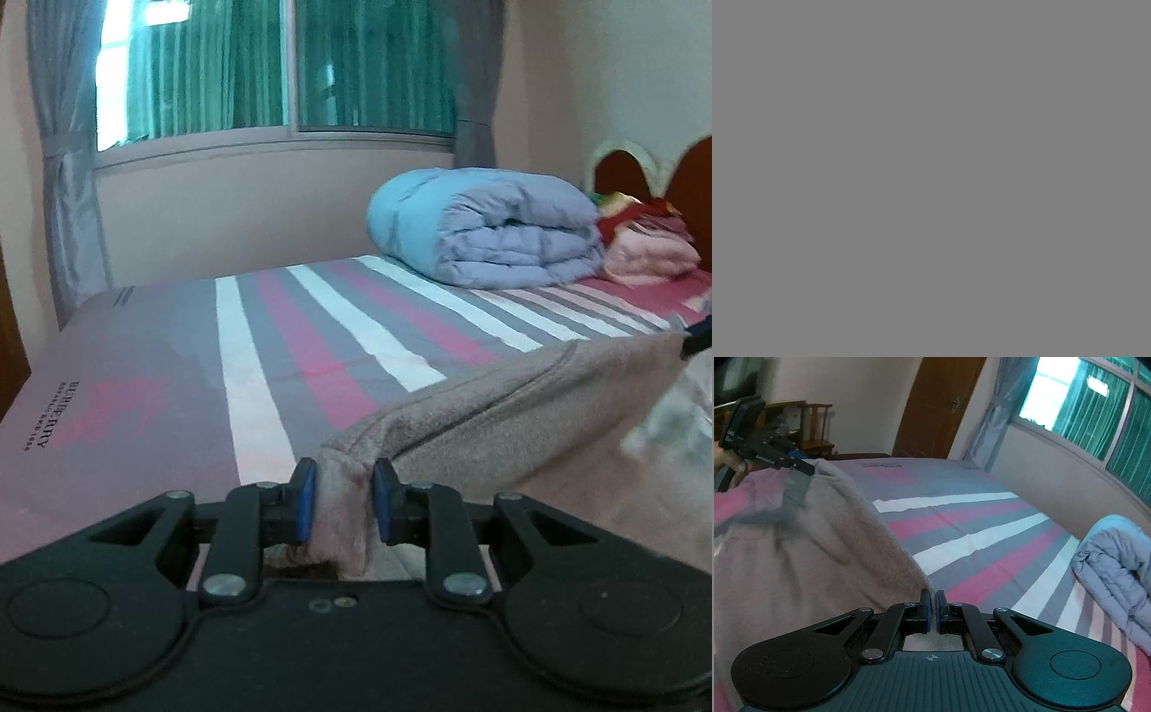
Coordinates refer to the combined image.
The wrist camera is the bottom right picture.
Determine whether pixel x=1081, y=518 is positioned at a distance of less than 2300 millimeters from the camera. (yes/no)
yes

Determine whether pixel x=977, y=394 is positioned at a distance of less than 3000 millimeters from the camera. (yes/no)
yes

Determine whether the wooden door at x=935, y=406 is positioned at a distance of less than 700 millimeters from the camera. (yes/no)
no

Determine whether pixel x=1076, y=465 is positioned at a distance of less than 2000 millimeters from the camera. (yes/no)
yes

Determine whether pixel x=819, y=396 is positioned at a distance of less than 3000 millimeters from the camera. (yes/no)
yes

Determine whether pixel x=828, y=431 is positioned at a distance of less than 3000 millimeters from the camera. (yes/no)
yes

